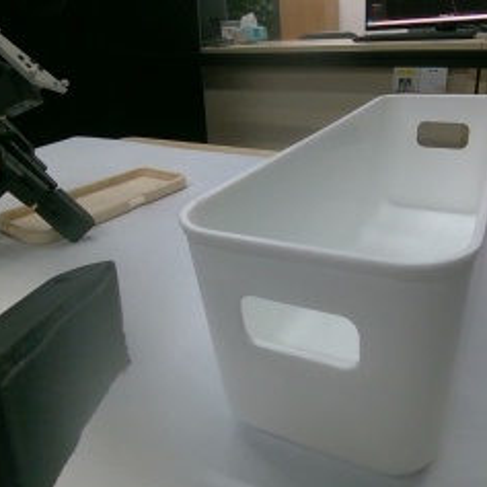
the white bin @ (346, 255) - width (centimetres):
9
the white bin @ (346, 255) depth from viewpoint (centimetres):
12
